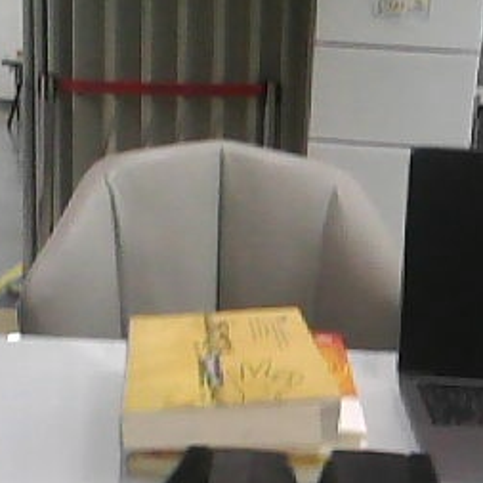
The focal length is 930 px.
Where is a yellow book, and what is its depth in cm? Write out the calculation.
Position in the image: (237, 377)
Endpoints: (126, 380), (334, 378)
Apparent size = √((334 − 126)² + (380 − 378)²) = 208 px
Physical size ≈ 14.3 cm
Depth = focal length × physical size / apparent size = 930 × 14.3 / 208 = 63.9 cm
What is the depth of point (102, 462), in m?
0.657
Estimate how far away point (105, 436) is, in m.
0.699
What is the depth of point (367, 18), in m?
3.025
